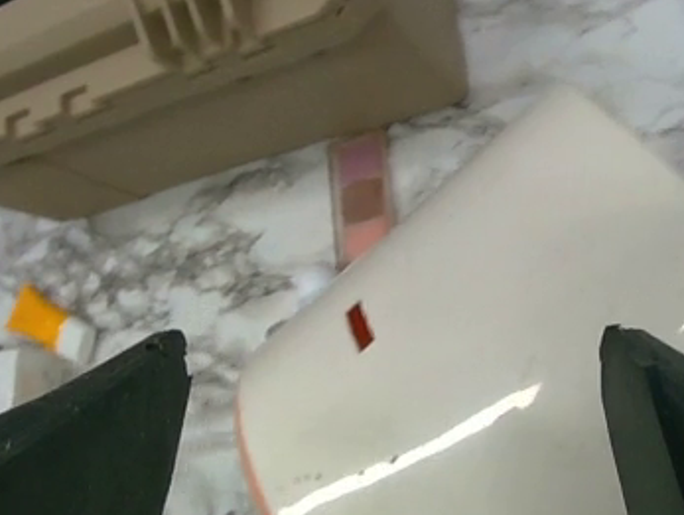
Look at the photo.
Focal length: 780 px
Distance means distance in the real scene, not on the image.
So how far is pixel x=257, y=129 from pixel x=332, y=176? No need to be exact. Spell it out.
Sixty-six millimetres
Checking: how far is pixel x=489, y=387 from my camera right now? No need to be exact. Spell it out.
Two hundred twenty-two millimetres
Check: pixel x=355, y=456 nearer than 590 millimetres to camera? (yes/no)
Yes
